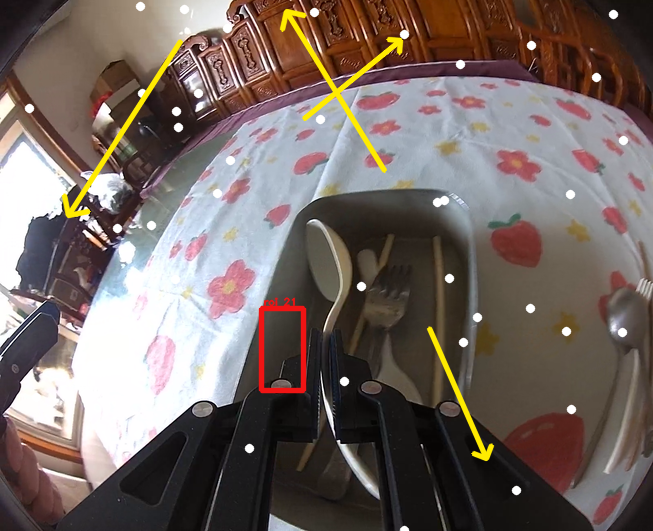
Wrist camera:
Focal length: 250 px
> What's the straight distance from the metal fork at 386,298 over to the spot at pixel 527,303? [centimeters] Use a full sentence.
The direct distance between the metal fork at 386,298 and the spot at pixel 527,303 works out to 10.7 centimeters.
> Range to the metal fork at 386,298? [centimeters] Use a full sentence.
The metal fork at 386,298 has a depth from the camera of 16.1 centimeters.
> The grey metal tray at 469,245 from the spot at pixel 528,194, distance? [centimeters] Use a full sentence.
Going straight from the grey metal tray at 469,245 to the spot at pixel 528,194 covers 13.4 centimeters.
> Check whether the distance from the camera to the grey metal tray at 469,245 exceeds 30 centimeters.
no
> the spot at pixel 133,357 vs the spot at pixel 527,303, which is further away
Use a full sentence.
Of the spot at pixel 133,357 and the spot at pixel 527,303, the more distant from the viewpoint is the spot at pixel 133,357.
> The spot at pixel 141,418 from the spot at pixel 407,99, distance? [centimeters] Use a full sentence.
A straight line from the spot at pixel 141,418 to the spot at pixel 407,99 would be 61.6 centimeters long.
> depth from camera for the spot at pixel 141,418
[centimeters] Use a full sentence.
The camera sees the spot at pixel 141,418 at a depth of 21.7 centimeters.
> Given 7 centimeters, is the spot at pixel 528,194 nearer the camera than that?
no
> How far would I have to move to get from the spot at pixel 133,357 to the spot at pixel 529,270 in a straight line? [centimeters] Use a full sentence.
distance from the spot at pixel 133,357 to the spot at pixel 529,270 is roughly 47.7 centimeters
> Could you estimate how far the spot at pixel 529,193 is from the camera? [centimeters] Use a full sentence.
The spot at pixel 529,193 lies at roughly 17.1 centimeters from the camera.
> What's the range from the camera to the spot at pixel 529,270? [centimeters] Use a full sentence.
Relative to the camera, the spot at pixel 529,270 sits at a depth of 14.5 centimeters.
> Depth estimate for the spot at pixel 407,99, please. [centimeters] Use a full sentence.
The spot at pixel 407,99 lies at roughly 32.9 centimeters from the camera.
